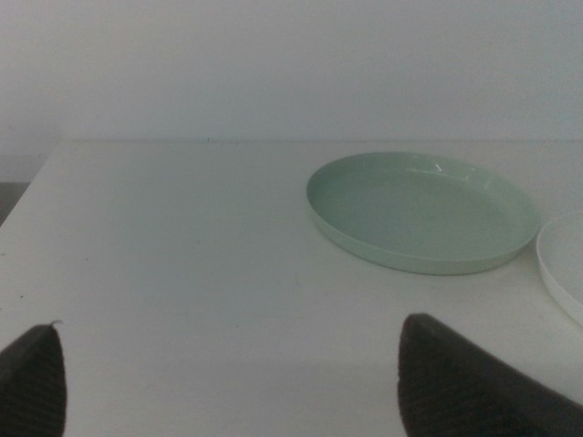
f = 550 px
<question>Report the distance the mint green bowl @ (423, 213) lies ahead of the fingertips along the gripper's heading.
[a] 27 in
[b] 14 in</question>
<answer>b</answer>
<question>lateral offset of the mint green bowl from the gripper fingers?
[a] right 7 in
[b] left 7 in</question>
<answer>a</answer>
